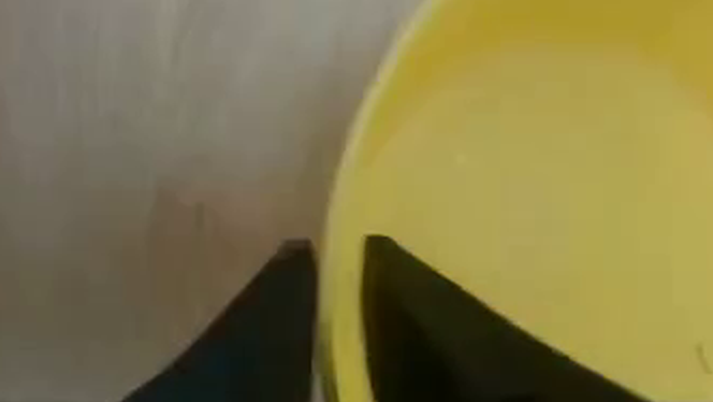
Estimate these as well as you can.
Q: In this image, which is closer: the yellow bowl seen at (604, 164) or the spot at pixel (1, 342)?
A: spot at pixel (1, 342)
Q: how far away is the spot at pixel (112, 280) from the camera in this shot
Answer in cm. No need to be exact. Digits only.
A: 12
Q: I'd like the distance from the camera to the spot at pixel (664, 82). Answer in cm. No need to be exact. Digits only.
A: 14
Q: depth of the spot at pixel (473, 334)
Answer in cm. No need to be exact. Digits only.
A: 8
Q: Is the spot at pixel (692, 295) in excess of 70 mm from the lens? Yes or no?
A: Yes.
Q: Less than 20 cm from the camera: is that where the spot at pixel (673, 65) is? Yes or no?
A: Yes.
